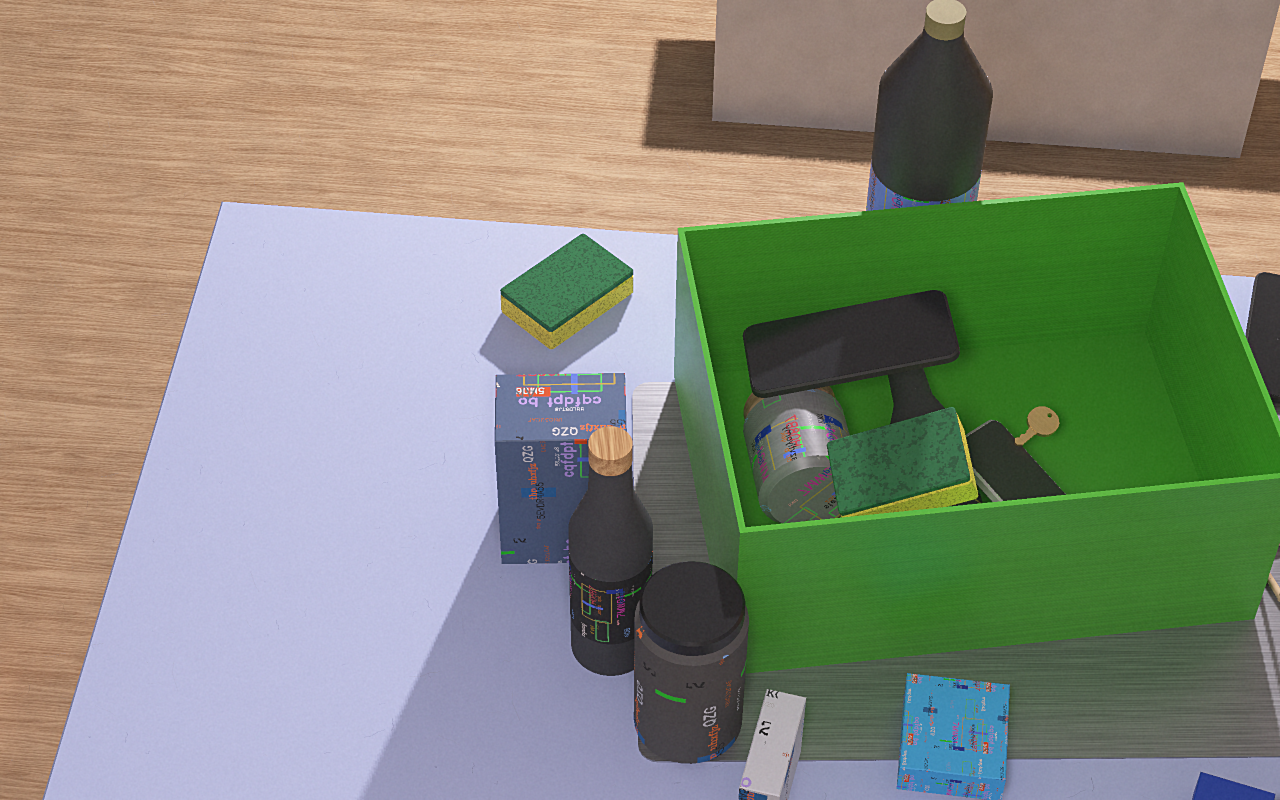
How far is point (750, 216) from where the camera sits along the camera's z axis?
3451mm

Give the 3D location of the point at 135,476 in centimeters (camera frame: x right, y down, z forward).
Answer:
(-64.4, 9.8, 313.1)

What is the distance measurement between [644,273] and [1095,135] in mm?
1600

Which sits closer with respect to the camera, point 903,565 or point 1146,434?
point 903,565

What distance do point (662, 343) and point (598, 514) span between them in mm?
369

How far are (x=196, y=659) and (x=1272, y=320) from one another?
92.2cm

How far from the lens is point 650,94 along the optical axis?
11.871 feet

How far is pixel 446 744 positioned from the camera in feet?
5.823

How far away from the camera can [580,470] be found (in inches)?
70.87

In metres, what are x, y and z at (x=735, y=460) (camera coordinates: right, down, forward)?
(0.076, 0.048, 1.947)

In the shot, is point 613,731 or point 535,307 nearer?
point 613,731

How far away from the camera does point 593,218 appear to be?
344.6 centimetres

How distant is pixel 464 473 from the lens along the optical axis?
1.943 metres

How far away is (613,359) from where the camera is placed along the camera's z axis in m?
2.024

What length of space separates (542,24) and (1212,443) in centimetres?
201.1

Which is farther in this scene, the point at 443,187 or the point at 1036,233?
the point at 443,187

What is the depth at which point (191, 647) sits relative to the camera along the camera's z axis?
183.0 cm
